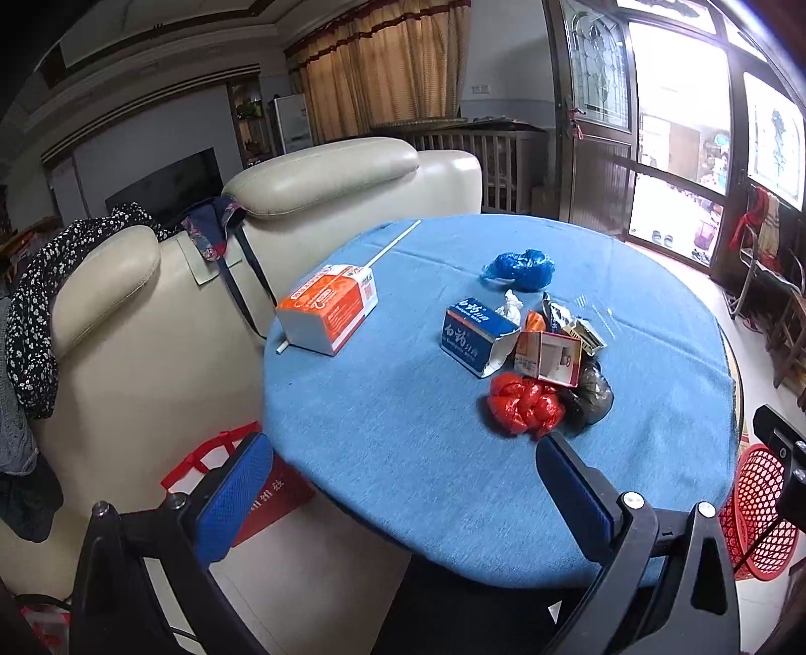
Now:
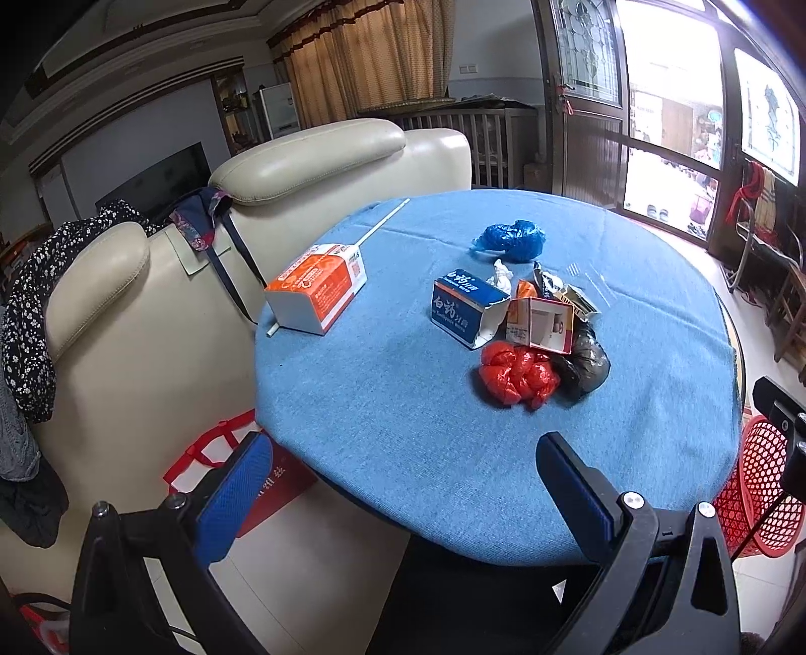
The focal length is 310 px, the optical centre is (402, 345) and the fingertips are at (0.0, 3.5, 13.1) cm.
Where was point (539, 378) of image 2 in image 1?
[546, 409]
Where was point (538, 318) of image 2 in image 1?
[546, 350]
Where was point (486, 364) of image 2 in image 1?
[494, 394]
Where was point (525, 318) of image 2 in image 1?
[534, 351]
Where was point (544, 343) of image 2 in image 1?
[551, 375]
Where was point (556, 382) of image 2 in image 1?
[562, 413]
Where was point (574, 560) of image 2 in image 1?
[571, 583]
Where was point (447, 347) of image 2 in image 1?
[455, 374]
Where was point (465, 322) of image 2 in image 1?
[475, 351]
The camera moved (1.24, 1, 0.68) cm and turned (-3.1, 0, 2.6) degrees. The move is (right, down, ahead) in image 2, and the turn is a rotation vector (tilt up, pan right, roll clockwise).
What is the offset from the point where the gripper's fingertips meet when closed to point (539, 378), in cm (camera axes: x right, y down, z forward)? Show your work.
In image 1: (546, 409)
Lens distortion: small
With the camera's turn undone = (546, 409) rotated by (3.1, 0, -2.6) degrees = (547, 385)
Disparity in x = 547 - 539 = 8 px, too small to triangulate
Estimated depth: about 26.6 cm
Right of the camera: about 12.7 cm
Down from the camera: about 3.0 cm
From the fingertips = (right, down, depth) - fingertips = (12.7, 3.0, 26.6) - (0.0, 3.5, 13.1) = (12.7, -0.5, 13.5) cm
Would the fingertips close on that exact spot? no
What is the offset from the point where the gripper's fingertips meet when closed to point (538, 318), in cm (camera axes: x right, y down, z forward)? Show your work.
In image 1: (546, 350)
Lens distortion: too large to triangulate
Estimated depth: about 27.5 cm
Right of the camera: about 13.0 cm
Down from the camera: about -2.6 cm
From the fingertips = (right, down, depth) - fingertips = (13.0, -2.6, 27.5) - (0.0, 3.5, 13.1) = (13.0, -6.1, 14.4) cm
Would the fingertips close on that exact spot? no
